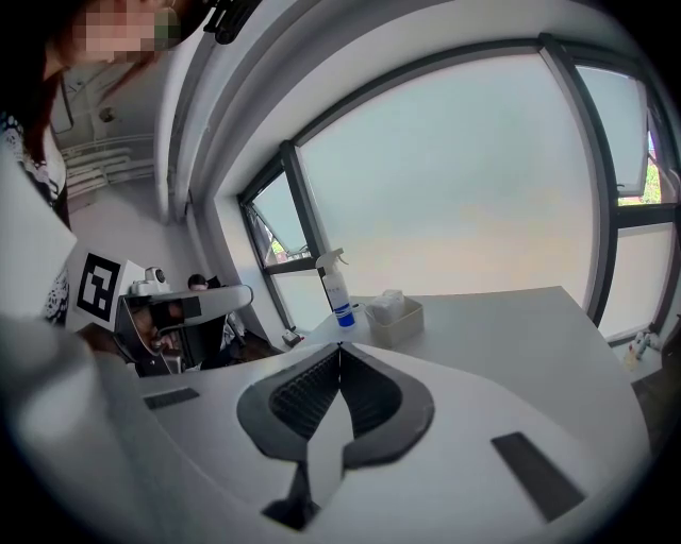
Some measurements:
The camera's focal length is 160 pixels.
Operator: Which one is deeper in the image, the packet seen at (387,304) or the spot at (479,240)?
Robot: Measured from the camera, the farther of the spot at (479,240) and the packet seen at (387,304) is the spot at (479,240).
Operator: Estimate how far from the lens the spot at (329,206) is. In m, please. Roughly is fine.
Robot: The spot at (329,206) appears at a camera distance of 1.02 metres.
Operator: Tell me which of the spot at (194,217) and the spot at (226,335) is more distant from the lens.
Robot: Measured from the camera, the farther of the spot at (194,217) and the spot at (226,335) is the spot at (194,217).
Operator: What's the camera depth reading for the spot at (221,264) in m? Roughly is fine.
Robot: The spot at (221,264) has a depth from the camera of 1.74 metres.
